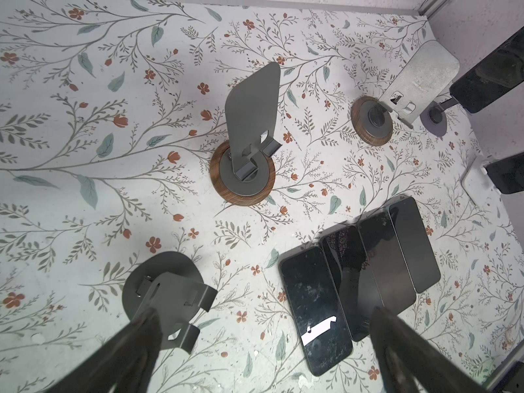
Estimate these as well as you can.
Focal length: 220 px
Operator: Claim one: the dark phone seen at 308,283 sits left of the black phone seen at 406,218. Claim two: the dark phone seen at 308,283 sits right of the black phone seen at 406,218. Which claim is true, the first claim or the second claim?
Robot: the first claim
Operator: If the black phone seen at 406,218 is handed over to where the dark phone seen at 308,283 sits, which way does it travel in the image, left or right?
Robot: left
